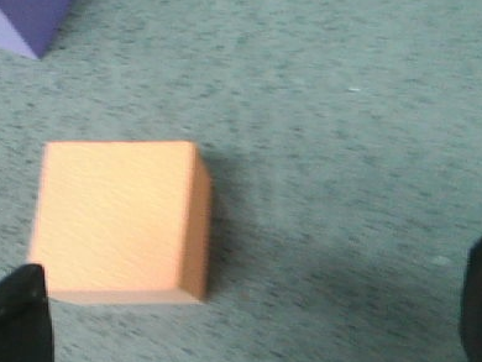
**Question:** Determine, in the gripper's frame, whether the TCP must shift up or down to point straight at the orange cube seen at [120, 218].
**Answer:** Down.

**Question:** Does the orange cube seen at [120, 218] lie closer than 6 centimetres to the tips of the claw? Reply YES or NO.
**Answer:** NO.

